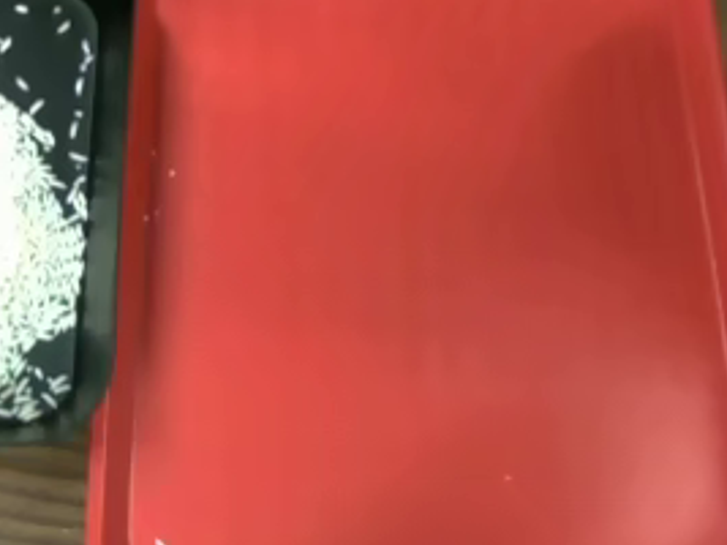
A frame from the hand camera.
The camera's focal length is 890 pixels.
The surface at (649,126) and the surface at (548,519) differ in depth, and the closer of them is the surface at (548,519).
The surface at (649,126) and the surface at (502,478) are 19.0 centimeters apart.
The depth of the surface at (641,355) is 39.9 centimeters.
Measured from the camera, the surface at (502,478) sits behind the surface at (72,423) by 7.0 centimeters.
